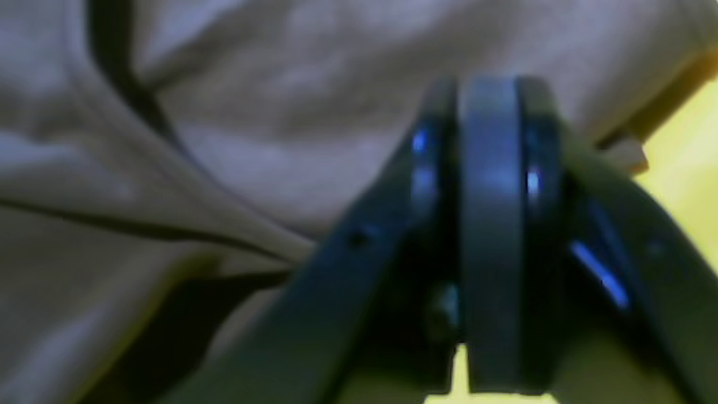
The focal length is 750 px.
Of the point at (574, 189) and the point at (692, 113), which lies nearer to the camera?
the point at (574, 189)
How much distance separates the camera from the point at (257, 346) in centimeters?
7.3cm
Estimate the camera's range to the point at (350, 282). Give it in centimeters.
8.0cm
I need to know which of the point at (499, 140) and the point at (138, 238) is farther from the camera.
the point at (138, 238)
Between the point at (499, 140) and the point at (574, 189), how far is it in centimeters?
1.1cm
Give me the depth of the point at (498, 197). Give it in centimeters.
8.9cm
Please compute the straight-line distance between the point at (257, 346) and the point at (350, 282). Give it in centimeters.
1.2cm
